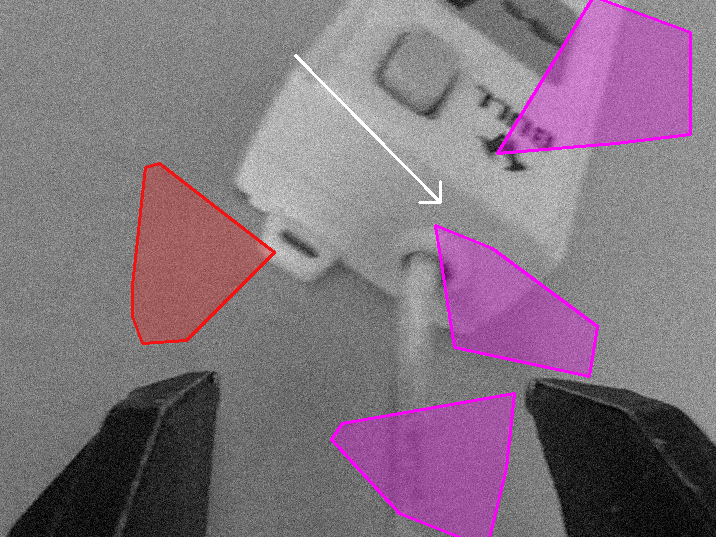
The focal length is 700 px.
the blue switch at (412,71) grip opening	1.3 cm
